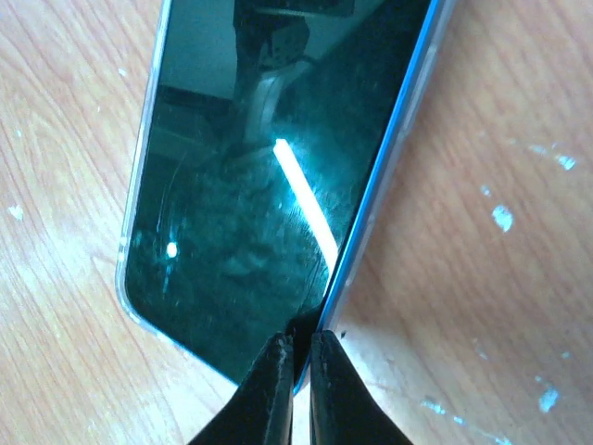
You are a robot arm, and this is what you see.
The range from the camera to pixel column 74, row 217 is 141 mm.
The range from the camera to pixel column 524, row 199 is 87 mm.
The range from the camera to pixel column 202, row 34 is 100 mm.
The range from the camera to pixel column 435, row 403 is 102 mm.
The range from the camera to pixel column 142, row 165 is 113 mm.
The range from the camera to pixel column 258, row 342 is 106 mm.
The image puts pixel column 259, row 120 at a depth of 97 mm.
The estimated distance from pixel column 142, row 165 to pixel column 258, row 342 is 65 mm.
